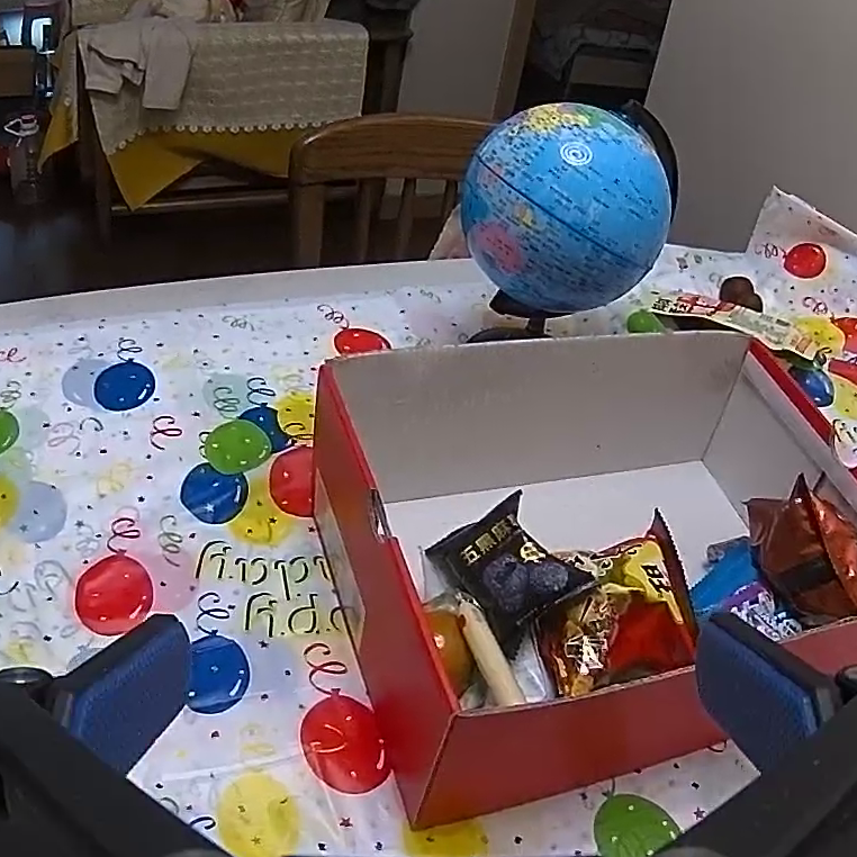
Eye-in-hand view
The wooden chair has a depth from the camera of 37.7 inches.
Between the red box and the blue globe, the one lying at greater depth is the blue globe.
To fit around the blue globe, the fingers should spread 5.3 inches.
